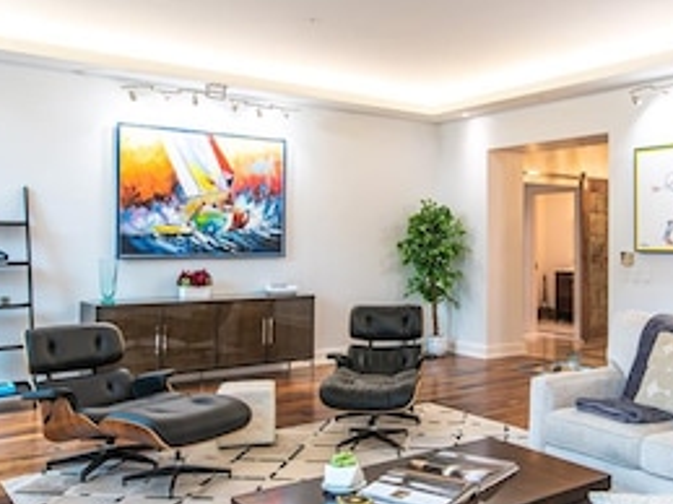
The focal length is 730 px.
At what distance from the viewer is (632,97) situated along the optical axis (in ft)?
19.8

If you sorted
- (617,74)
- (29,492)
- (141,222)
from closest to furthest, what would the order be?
(29,492)
(617,74)
(141,222)

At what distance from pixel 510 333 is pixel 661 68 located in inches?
139

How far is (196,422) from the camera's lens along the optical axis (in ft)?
12.4

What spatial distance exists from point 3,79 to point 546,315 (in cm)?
803

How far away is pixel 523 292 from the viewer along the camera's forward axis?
27.1 ft

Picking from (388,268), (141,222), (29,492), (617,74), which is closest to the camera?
(29,492)

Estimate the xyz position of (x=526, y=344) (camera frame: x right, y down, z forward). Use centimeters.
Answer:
(226, 108, 830)

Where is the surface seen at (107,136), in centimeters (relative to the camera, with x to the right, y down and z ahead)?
(-187, -99, 662)

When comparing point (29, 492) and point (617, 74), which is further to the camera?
point (617, 74)

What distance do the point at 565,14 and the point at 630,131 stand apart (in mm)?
1615

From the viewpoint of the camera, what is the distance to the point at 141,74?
6.37 m

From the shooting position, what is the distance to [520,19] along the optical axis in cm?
515

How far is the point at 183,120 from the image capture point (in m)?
6.97

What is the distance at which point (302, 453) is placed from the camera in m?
4.42

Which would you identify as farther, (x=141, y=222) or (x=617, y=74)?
(x=141, y=222)

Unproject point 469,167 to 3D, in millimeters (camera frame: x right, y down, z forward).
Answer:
(1518, -947, 7983)

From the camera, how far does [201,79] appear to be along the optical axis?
6529 millimetres

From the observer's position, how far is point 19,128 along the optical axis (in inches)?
247

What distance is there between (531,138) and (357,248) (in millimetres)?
2195

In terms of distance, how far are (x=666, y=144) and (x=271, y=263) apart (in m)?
3.93

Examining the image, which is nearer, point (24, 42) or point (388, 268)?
point (24, 42)

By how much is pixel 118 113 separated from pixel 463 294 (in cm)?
393
